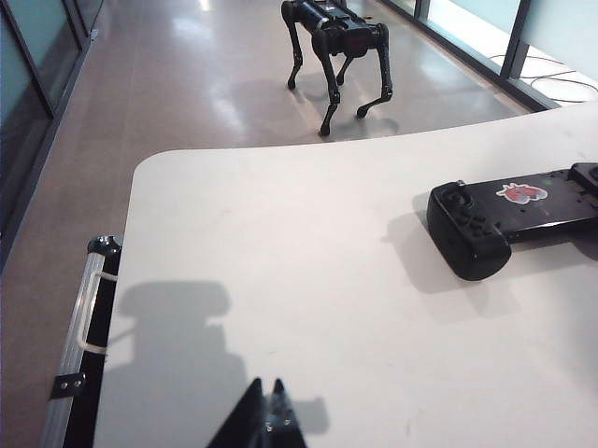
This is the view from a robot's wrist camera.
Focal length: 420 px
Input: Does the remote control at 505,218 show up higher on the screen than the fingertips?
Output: Yes.
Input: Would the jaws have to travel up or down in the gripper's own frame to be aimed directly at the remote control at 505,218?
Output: Move the gripper down.
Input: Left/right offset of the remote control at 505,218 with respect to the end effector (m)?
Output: My estimate is 0.199 m right.
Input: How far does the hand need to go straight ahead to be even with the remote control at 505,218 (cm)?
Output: 30.3 cm.
